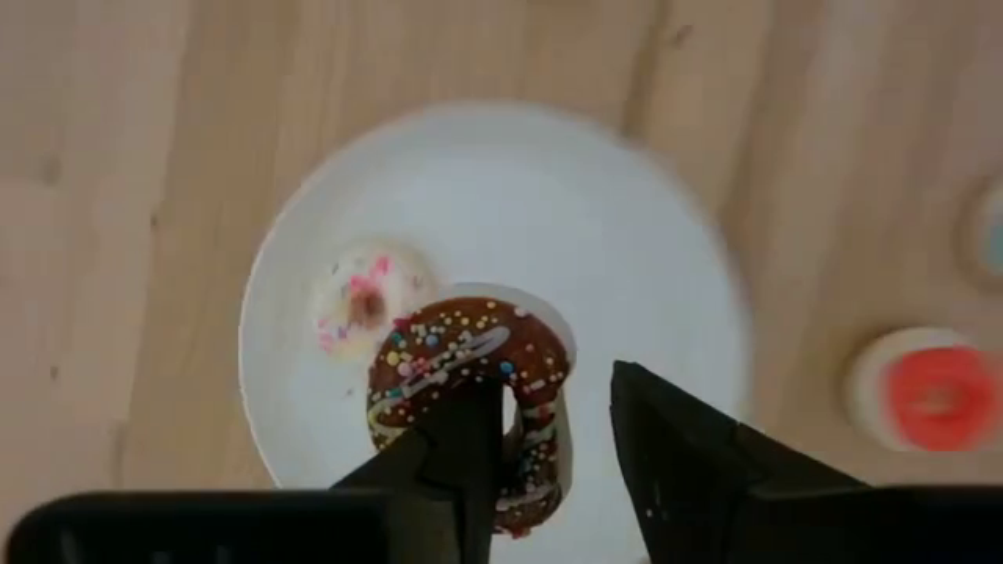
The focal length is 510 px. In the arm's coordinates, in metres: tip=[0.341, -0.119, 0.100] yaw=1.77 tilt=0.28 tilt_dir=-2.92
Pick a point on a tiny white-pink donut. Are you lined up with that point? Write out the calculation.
Tiny white-pink donut: pixel (364, 298)
Where the gripper would land: (552, 375)
Error right in the picture: about -0.068 m
Error up in the picture: about 0.009 m
Picture right, in the arm's axes = (cos(yaw), sin(yaw)) = (cos(1.77), sin(1.77)) = (-0.198, 0.980)
Picture up, in the arm's axes = (-sin(yaw), cos(yaw)) = (-0.980, -0.198)
Move = error right * picture right + error up * picture up = -0.068 * (-0.198, 0.980) + 0.009 * (-0.980, -0.198) = (0.005, -0.068) m
Target = tip + move = (0.341, -0.119) + (0.005, -0.068) = (0.346, -0.187) m
Distance to move = sqrt(0.005^2 + (-0.068)^2) = 0.068 m
Lined up (within 0.02 m)? 0.068 >= 0.02, so no
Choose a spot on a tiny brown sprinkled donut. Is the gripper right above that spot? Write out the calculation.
Tiny brown sprinkled donut: pixel (455, 368)
Where the gripper would land: (552, 375)
Error right in the picture: about -0.018 m
Error up in the picture: about 0.006 m
Picture right, in the arm's axes = (cos(yaw), sin(yaw)) = (cos(1.77), sin(1.77)) = (-0.198, 0.980)
Picture up, in the arm's axes = (-sin(yaw), cos(yaw)) = (-0.980, -0.198)
Move = error right * picture right + error up * picture up = -0.018 * (-0.198, 0.980) + 0.006 * (-0.980, -0.198) = (-0.002, -0.019) m
Target = tip + move = (0.341, -0.119) + (-0.002, -0.019) = (0.339, -0.138) m
Distance to move = sqrt((-0.002)^2 + (-0.019)^2) = 0.019 m
Lined up (within 0.02 m)? 0.019 < 0.02, so yes
